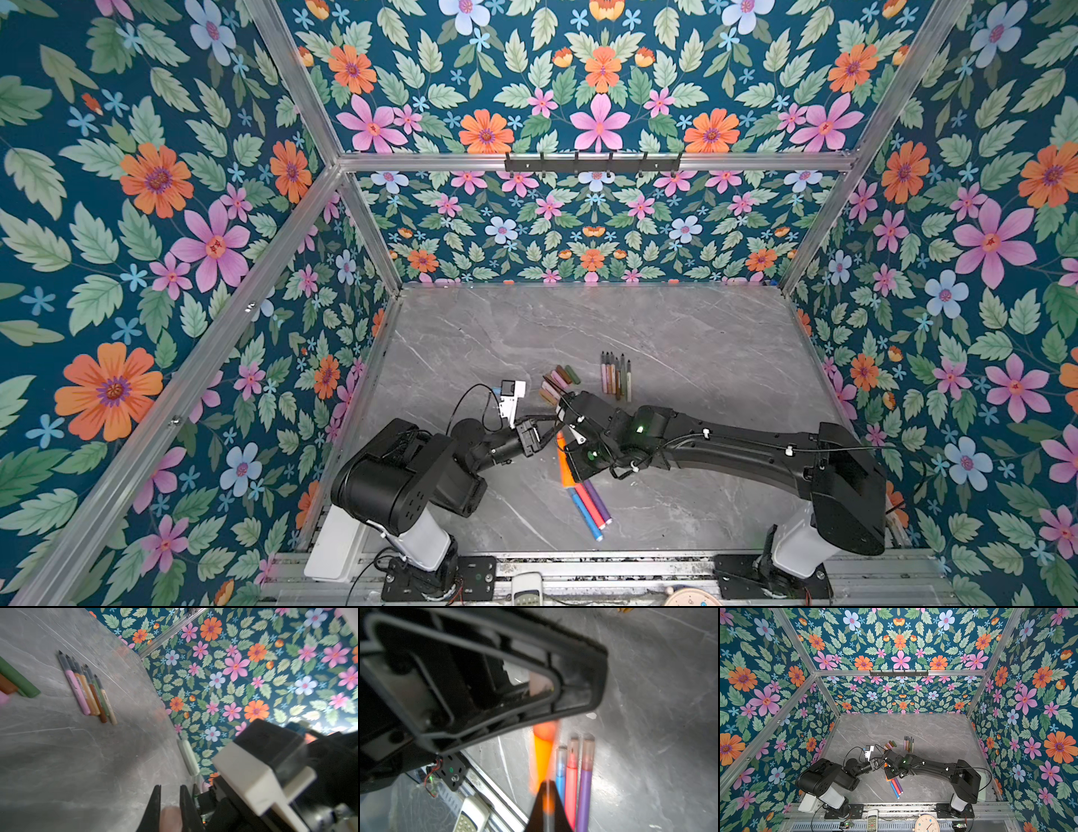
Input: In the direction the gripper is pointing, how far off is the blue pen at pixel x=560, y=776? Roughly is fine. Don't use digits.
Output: Six centimetres
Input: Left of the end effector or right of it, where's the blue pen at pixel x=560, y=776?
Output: Right
